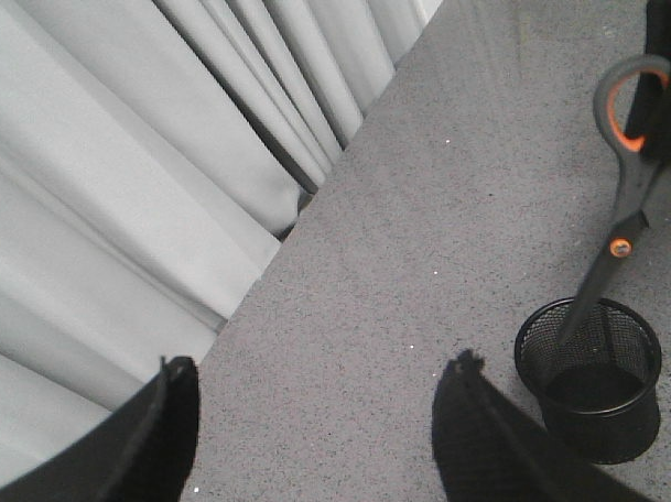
Question: My hand camera: how far up or down to the scissors from my aim in m? No need to be exact.
Answer: 0.01 m up

Question: What forward distance along the gripper's pointing direction separates the fingertips from the scissors in m? No need to be exact.
Answer: 0.19 m

Question: Is the scissors located at the right of the gripper, in this picture?
Answer: yes

